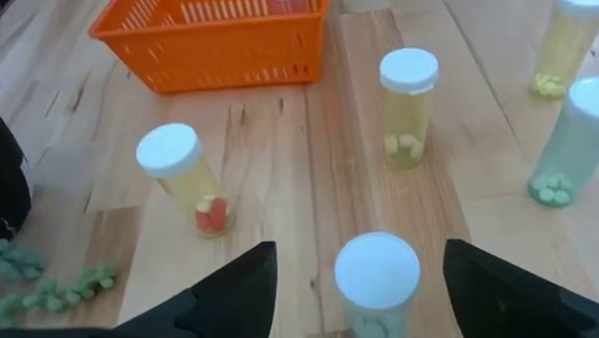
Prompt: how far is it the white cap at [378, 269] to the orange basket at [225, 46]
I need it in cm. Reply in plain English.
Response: Measured in 3D, the distance from the white cap at [378, 269] to the orange basket at [225, 46] is 18.8 cm.

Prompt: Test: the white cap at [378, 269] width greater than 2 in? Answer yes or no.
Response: no

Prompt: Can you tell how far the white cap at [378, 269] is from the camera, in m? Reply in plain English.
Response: The white cap at [378, 269] appears at a camera distance of 0.116 m.

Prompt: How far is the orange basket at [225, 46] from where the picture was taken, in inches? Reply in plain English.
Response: The camera is separated from the orange basket at [225, 46] by 9.5 in.

